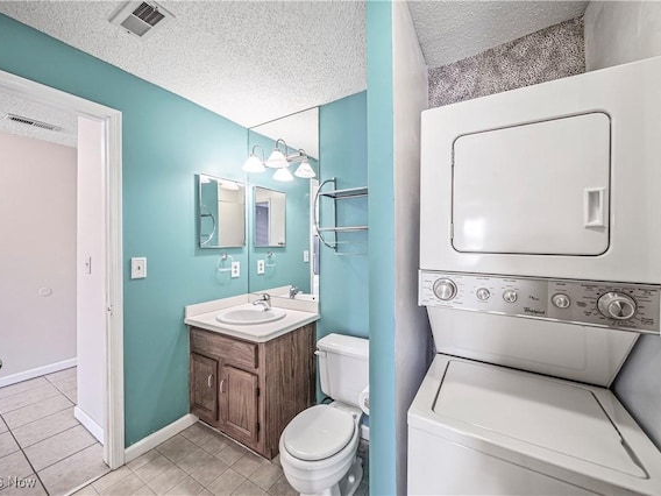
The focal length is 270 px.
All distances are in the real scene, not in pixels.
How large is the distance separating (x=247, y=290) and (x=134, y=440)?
1244 mm

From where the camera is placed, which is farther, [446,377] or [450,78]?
[450,78]

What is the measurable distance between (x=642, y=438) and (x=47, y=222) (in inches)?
179

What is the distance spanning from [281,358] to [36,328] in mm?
2955

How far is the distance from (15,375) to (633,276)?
14.9 ft

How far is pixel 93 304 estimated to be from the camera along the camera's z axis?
202 cm

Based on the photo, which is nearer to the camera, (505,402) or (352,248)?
(505,402)

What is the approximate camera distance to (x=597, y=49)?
1.02 metres

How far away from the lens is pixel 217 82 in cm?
184

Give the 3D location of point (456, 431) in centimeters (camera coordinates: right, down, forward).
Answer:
(33, 48, 68)

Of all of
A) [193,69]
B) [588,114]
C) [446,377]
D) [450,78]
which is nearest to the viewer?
[588,114]

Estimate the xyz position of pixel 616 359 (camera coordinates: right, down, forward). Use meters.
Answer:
(0.88, 0.34, 0.77)

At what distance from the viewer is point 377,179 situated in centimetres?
92

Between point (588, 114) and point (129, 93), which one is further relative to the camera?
point (129, 93)

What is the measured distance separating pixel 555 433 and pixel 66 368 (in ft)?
14.3

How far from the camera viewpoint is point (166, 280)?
200 centimetres

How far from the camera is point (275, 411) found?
1745mm

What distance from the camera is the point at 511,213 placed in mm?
765

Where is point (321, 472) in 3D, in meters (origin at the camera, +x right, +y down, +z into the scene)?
(-0.03, 1.03, 1.23)

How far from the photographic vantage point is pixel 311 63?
63.7 inches

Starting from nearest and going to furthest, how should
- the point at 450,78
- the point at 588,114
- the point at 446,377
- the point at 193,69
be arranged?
the point at 588,114 < the point at 446,377 < the point at 450,78 < the point at 193,69

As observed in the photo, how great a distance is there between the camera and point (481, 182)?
0.81 meters

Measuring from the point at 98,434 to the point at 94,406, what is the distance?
0.19m
